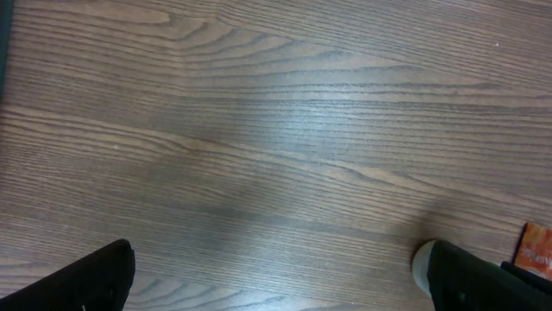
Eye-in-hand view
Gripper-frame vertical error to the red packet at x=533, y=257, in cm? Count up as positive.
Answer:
-16.9
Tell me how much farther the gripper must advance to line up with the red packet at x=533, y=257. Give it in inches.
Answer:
6.4
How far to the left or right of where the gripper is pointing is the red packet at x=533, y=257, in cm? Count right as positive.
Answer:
29.1
